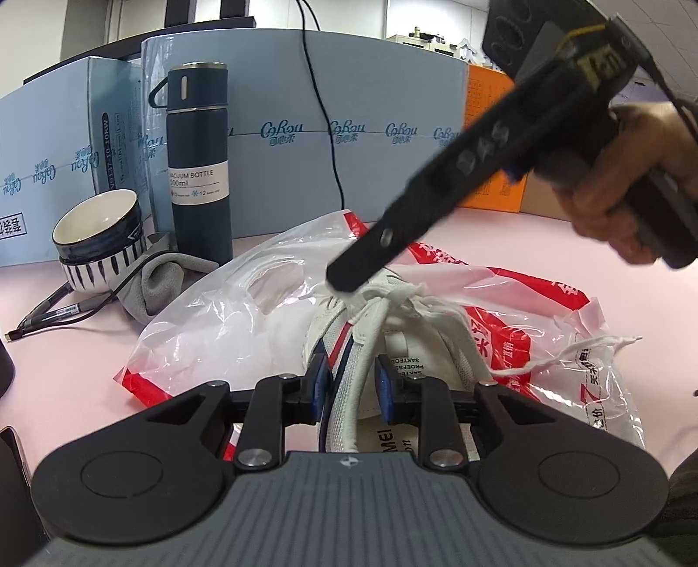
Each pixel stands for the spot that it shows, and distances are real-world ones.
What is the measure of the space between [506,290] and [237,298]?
10.26 inches

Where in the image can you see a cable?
(57, 312)

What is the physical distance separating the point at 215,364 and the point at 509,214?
0.63 m

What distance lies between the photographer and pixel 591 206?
0.11m

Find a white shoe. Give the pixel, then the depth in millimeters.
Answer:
[419,349], 160 millimeters

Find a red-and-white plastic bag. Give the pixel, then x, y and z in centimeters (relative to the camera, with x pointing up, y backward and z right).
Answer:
(227,332), at (-3.6, -23.4, -9.3)

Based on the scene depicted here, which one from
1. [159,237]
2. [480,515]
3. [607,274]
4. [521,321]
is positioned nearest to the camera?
[480,515]

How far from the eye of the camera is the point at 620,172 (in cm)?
9.4

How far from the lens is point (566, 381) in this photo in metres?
0.21

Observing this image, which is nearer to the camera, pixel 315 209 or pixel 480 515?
pixel 480 515

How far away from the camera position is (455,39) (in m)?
3.17

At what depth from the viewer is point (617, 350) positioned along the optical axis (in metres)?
0.25

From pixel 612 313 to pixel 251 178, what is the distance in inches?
19.53

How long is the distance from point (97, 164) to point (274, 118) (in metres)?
0.24

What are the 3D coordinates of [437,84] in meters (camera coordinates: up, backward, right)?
(0.306, -0.418, 0.134)

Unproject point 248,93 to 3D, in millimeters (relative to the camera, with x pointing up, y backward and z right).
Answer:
(230, -330, -122)

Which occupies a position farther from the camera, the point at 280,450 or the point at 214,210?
the point at 214,210

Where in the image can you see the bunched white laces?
(393, 301)

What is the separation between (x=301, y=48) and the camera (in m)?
0.32

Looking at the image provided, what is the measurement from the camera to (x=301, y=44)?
321 mm

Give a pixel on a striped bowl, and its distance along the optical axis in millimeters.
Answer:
[100, 236], 249 millimeters

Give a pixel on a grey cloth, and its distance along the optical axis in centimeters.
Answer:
[166,279], 24.7 centimeters

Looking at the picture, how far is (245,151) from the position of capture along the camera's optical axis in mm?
366
